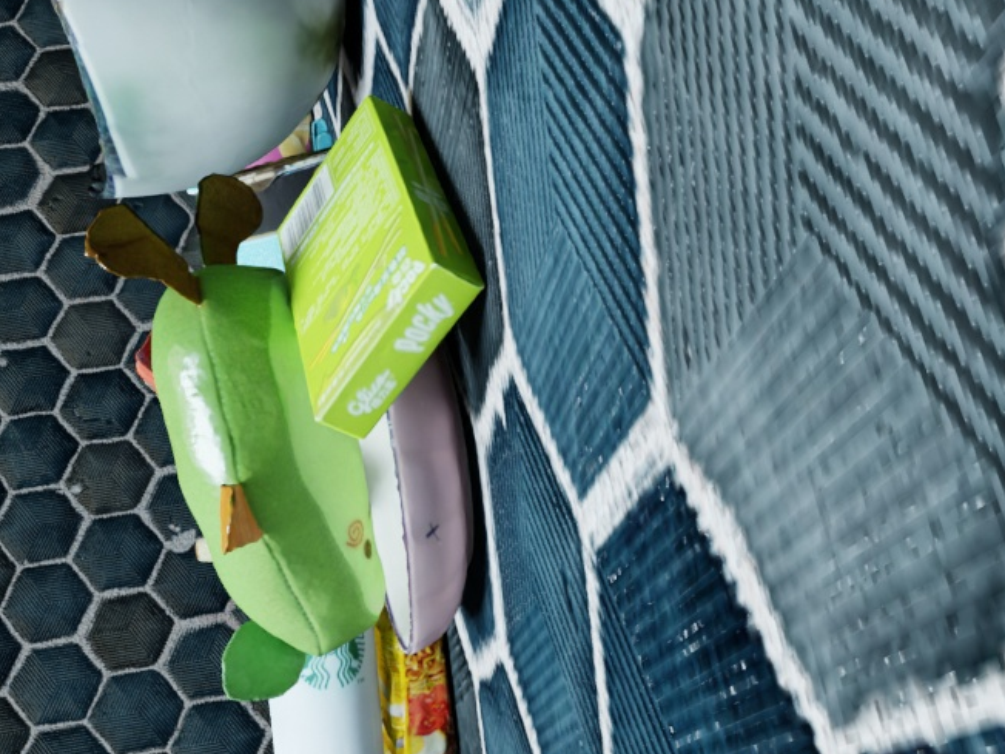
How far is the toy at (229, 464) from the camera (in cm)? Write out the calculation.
Edges: (120, 205), (276, 697)
True size ≈ 24.5 cm
Size in the image = sqrt((276 - 120)^2 + (697 - 205)^2) = 516 px
Focal length ≈ 1410 px
Distance from the camera = focal length * true size / size in the image = 1410 * 24.5 / 516 = 66.9 cm
